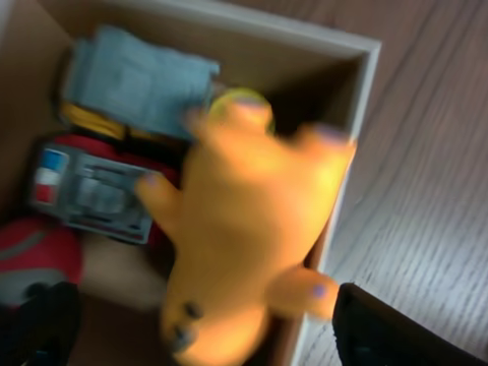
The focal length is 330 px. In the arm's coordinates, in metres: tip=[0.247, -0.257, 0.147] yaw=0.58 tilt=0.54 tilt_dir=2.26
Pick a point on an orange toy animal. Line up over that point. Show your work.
Orange toy animal: at (243, 220)
Going straight down, the gripper lands at: (206, 270)
Offset right in the picture ≈ 0.016 m
Offset up in the picture ≈ 0.022 m
Picture right, in the arm's axes = (cos(yaw), sin(yaw)) = (cos(0.58), sin(0.58)) = (0.836, 0.548)
Picture up, in the arm's axes = (-sin(yaw), cos(yaw)) = (-0.548, 0.836)
Move = offset right × picture right + offset up × picture up = 0.016 × (0.836, 0.548) + 0.022 × (-0.548, 0.836) = (0.001, 0.027) m
New position = tip + move = (0.247, -0.257) + (0.001, 0.027) = (0.248, -0.230) m
Distance to move = √(0.001² + 0.027²) = 0.027 m
Lined up to begin with (within 0.02 m)? 0.027 ≥ 0.02, so no
